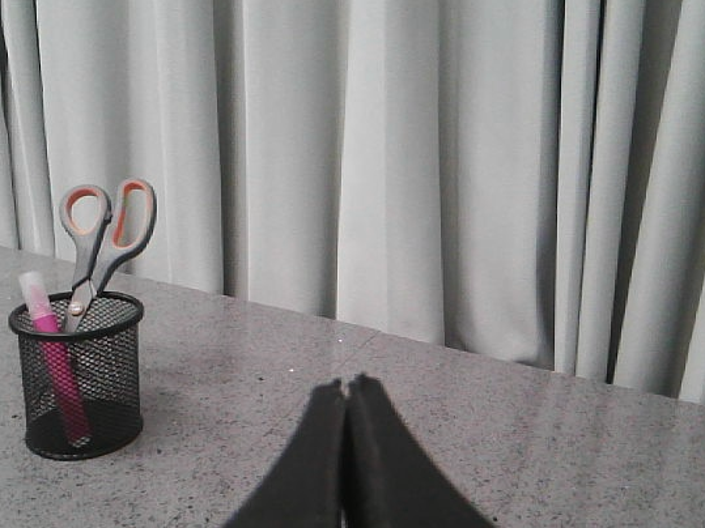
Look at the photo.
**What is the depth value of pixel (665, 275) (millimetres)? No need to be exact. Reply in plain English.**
It's about 585 mm away.

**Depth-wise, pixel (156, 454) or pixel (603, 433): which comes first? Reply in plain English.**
Pixel (156, 454) is closer to the camera.

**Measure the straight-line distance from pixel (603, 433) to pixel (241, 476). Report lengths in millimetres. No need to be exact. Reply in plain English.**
It's about 304 mm.

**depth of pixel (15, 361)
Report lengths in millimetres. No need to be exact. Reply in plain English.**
I'd say 600 mm.

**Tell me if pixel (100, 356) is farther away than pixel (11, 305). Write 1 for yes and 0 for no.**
0

